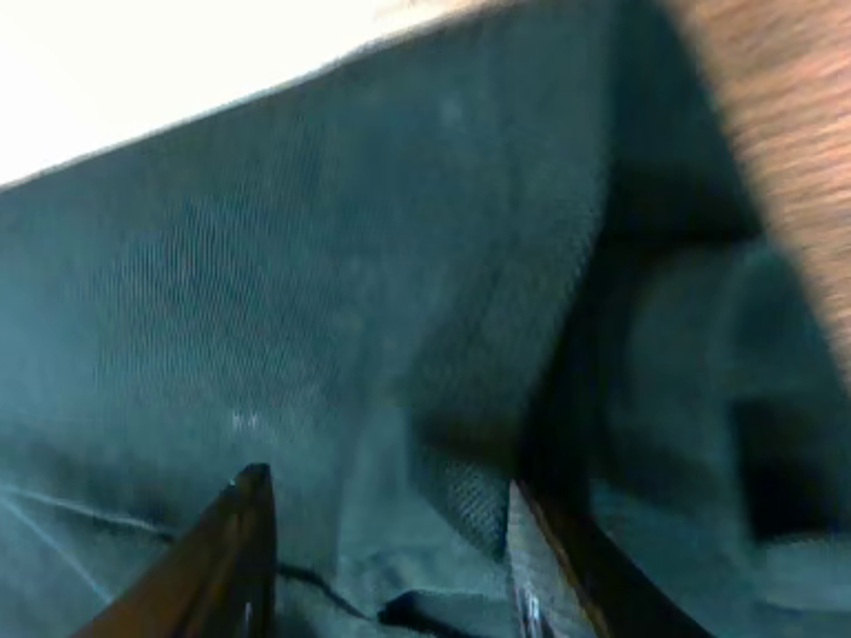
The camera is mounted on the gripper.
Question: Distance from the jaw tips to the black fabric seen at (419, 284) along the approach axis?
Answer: 3.6 cm

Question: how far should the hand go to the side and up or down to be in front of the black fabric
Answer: Right: 0.2 cm / up: 1.3 cm

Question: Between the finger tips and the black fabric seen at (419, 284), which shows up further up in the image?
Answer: The black fabric seen at (419, 284)

